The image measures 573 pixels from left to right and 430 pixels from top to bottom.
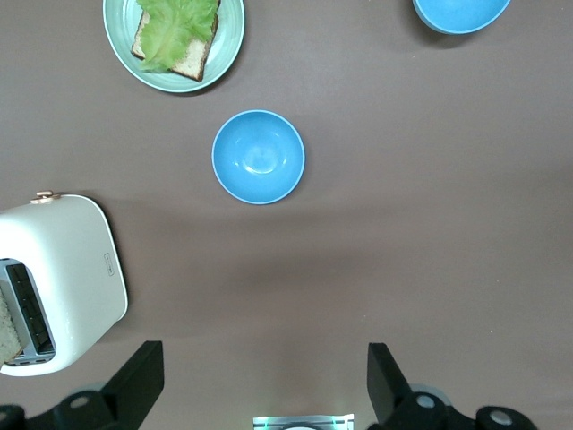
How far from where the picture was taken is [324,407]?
25.82 inches

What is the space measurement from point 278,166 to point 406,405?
1.491 ft

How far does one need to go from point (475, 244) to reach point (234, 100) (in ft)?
1.496

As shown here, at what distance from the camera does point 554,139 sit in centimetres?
53.3

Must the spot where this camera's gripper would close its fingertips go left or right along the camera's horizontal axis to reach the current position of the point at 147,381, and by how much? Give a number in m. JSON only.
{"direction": "left", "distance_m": 0.045}

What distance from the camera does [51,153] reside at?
0.554m

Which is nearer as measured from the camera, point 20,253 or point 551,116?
point 20,253

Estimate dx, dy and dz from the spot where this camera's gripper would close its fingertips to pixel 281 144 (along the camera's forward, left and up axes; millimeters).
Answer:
(361, 1, 174)

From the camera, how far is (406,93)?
0.523 meters

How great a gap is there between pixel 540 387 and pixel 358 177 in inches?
20.63

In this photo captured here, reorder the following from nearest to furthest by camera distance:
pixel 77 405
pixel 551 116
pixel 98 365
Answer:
pixel 77 405, pixel 551 116, pixel 98 365

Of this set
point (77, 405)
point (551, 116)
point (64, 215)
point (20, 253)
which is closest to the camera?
point (77, 405)

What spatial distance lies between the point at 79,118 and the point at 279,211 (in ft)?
1.140

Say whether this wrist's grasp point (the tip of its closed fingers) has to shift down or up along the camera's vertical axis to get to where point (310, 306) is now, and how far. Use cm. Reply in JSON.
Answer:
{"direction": "down", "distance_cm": 9.2}

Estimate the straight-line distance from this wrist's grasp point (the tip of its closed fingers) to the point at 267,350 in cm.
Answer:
49.9

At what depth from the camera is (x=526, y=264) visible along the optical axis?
1.909ft

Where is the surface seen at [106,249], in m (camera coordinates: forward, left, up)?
(0.549, 0.292, -0.049)

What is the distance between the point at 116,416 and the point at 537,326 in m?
0.715

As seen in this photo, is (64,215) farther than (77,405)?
Yes

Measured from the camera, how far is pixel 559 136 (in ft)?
1.746

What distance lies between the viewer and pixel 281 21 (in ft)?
1.651

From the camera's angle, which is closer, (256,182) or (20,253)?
(20,253)

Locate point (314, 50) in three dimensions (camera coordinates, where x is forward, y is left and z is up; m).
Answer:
(0.511, -0.038, 0.249)

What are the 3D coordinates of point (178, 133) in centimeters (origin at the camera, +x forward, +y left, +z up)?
(54.3, 17.4, 13.3)

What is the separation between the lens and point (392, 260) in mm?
584

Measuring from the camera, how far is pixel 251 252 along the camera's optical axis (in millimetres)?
586

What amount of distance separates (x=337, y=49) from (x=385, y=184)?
21.5 cm
